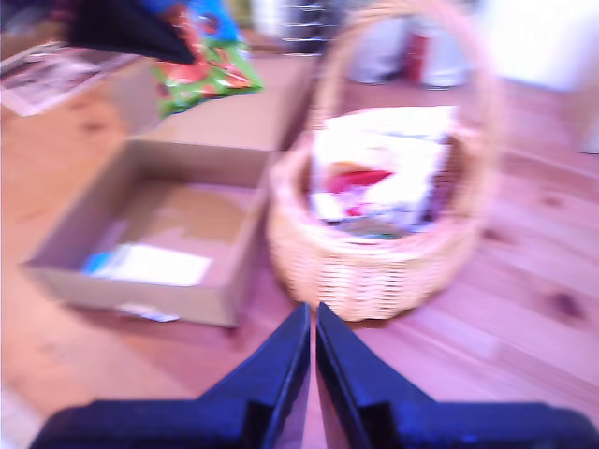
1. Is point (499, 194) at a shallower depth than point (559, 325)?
no
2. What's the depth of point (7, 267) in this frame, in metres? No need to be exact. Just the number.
0.49
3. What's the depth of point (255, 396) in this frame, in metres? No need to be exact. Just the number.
0.08
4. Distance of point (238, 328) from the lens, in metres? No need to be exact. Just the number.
0.42
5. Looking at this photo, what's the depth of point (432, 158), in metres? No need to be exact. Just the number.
0.41
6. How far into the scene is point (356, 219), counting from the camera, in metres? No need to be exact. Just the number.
0.42
